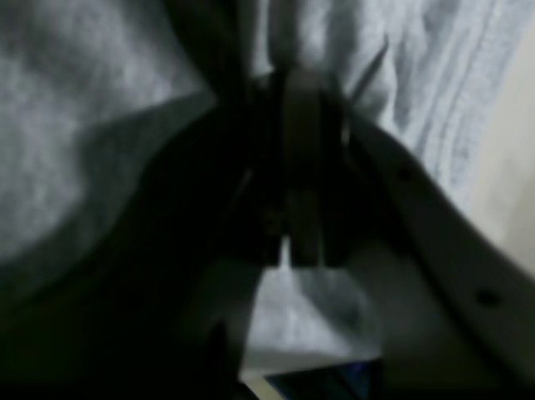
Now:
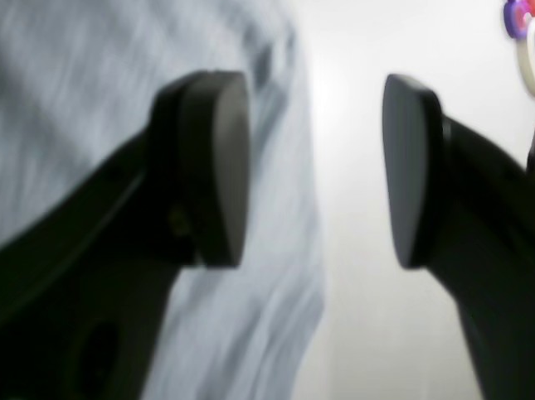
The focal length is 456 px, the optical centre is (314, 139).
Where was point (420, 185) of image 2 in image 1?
on the gripper
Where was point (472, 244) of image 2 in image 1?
on the gripper
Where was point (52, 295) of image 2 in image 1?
on the gripper
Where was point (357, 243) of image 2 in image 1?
out of view
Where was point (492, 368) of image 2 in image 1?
on the gripper
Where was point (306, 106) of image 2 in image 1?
out of view
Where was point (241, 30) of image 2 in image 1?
out of view
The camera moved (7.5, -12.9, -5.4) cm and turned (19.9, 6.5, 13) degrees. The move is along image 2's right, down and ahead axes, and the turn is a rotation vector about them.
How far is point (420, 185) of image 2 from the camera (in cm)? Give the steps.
Same point in image 1: it moves with the camera, so can't triangulate
Depth ~ 9.0 cm
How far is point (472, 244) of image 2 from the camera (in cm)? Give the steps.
Same point in image 1: it moves with the camera, so can't triangulate
Depth ~ 7.9 cm
